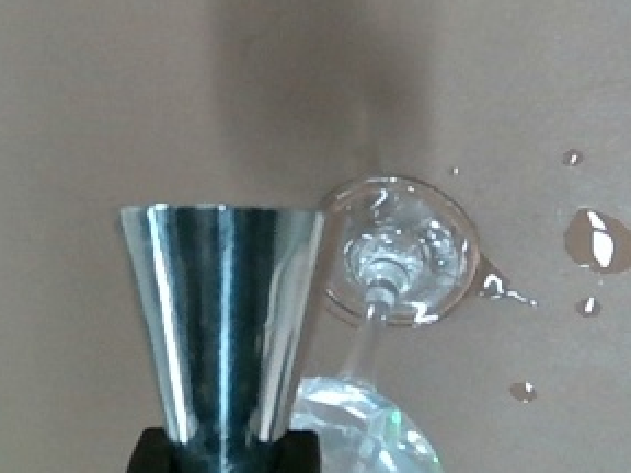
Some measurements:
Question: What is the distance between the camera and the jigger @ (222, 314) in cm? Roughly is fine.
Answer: 13

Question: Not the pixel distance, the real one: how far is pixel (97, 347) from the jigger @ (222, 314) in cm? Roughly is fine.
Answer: 29

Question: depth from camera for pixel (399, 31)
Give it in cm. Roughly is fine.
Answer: 30

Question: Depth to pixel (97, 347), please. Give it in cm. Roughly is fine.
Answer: 41

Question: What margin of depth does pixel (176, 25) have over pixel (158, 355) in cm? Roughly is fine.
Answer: 17

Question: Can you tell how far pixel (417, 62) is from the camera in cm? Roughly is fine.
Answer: 30

